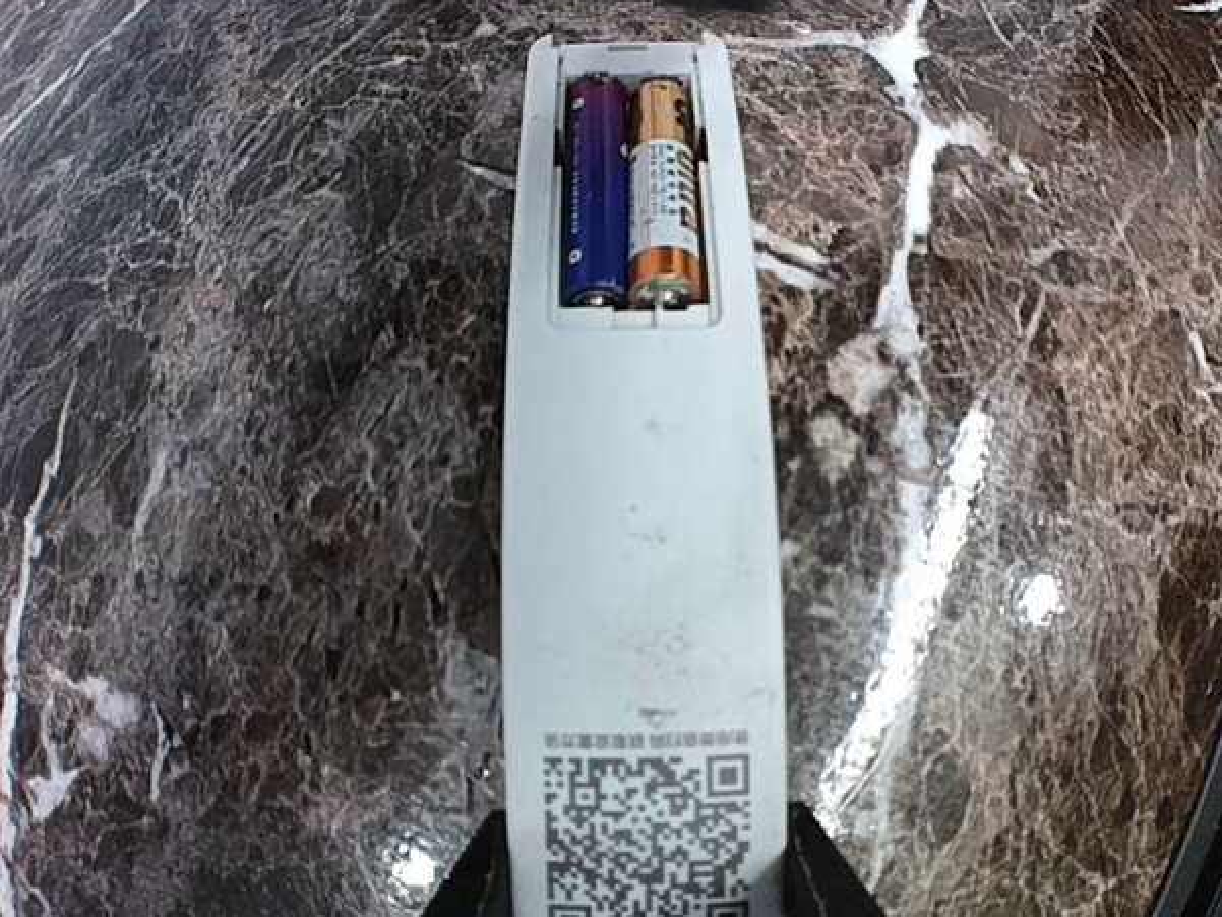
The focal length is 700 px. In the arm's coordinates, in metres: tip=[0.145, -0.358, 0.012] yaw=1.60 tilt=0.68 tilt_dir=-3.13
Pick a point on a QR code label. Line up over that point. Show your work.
QR code label: pixel (647, 832)
Spot straight below the gripper: (650, 839)
Error right in the image ≈ -0.001 m
Error up in the image ≈ 0.006 m
Image right, in the arm's axes = (cos(yaw), sin(yaw)) = (cos(1.60), sin(1.60)) = (-0.029, 1.000)
Image up, in the arm's axes = (-sin(yaw), cos(yaw)) = (-1.000, -0.029)
Move = error right * image right + error up * image up = -0.001 * (-0.029, 1.000) + 0.006 * (-1.000, -0.029) = (-0.006, -0.001) m
Goal = tip + move = (0.145, -0.358) + (-0.006, -0.001) = (0.139, -0.359) m
Length of the move = sqrt((-0.006)^2 + (-0.001)^2) = 0.006 m
Lined up before moving (within 0.02 m)? 0.006 < 0.02, so yes
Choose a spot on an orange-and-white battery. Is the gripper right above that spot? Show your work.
Orange-and-white battery: pixel (665, 275)
Spot straight below the gripper: (650, 839)
Error right in the image ≈ 0.003 m
Error up in the image ≈ 0.079 m
Image right, in the arm's axes = (cos(yaw), sin(yaw)) = (cos(1.60), sin(1.60)) = (-0.029, 1.000)
Image up, in the arm's axes = (-sin(yaw), cos(yaw)) = (-1.000, -0.029)
Move = error right * image right + error up * image up = 0.003 * (-0.029, 1.000) + 0.079 * (-1.000, -0.029) = (-0.079, 0.001) m
Goal = tip + move = (0.145, -0.358) + (-0.079, 0.001) = (0.066, -0.357) m
Length of the move = sqrt((-0.079)^2 + 0.001^2) = 0.079 m
Lined up (within 0.02 m)? 0.079 >= 0.02, so no
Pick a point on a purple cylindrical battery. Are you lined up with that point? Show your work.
Purple cylindrical battery: pixel (594, 265)
Spot straight below the gripper: (650, 839)
Error right in the image ≈ -0.008 m
Error up in the image ≈ 0.081 m
Image right, in the arm's axes = (cos(yaw), sin(yaw)) = (cos(1.60), sin(1.60)) = (-0.029, 1.000)
Image up, in the arm's axes = (-sin(yaw), cos(yaw)) = (-1.000, -0.029)
Move = error right * image right + error up * image up = -0.008 * (-0.029, 1.000) + 0.081 * (-1.000, -0.029) = (-0.081, -0.010) m
Goal = tip + move = (0.145, -0.358) + (-0.081, -0.010) = (0.064, -0.368) m
Length of the move = sqrt((-0.081)^2 + (-0.010)^2) = 0.082 m
Lined up (within 0.02 m)? 0.082 >= 0.02, so no
